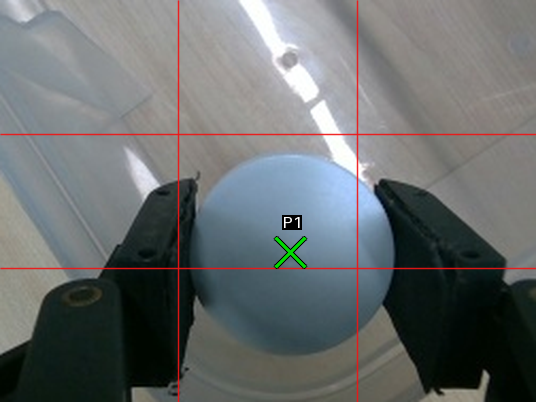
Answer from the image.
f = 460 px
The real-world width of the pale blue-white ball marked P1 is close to 3.7 centimetres.
